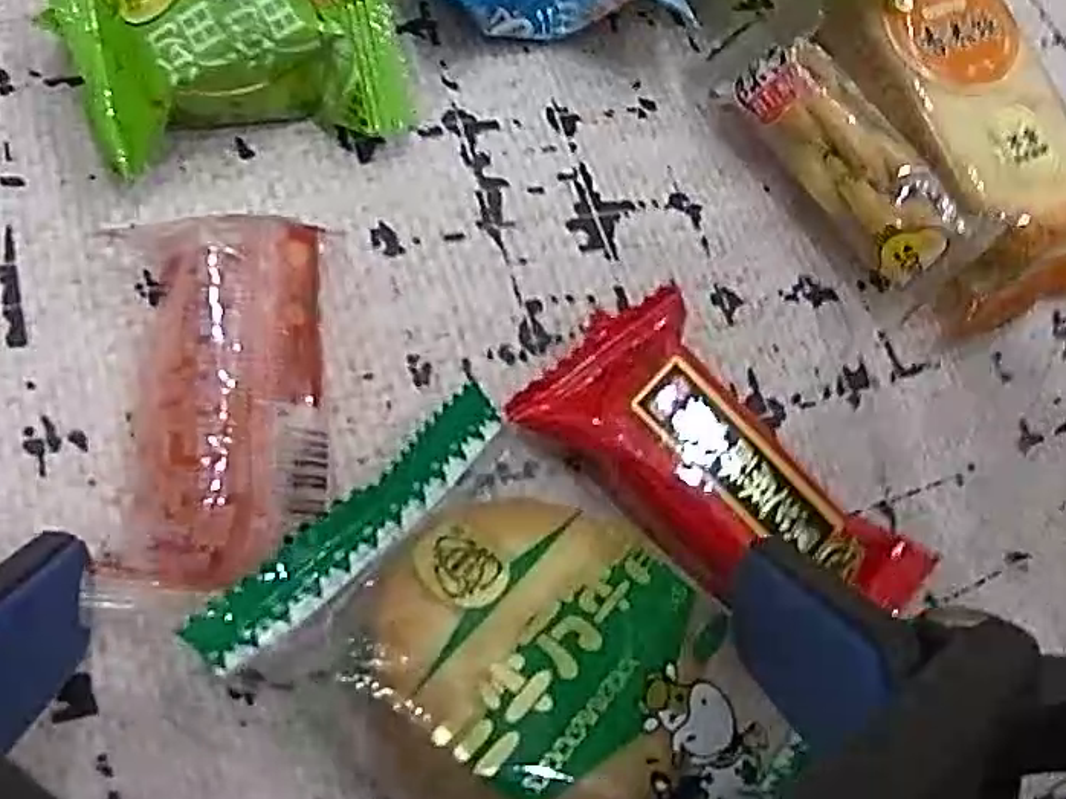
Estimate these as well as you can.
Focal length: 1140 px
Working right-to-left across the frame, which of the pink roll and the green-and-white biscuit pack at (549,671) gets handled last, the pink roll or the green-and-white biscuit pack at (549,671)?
the pink roll
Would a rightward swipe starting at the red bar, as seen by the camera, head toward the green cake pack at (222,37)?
no
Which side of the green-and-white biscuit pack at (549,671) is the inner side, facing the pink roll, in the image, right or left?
left
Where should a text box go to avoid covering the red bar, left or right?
left
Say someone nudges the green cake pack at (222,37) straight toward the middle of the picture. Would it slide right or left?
right
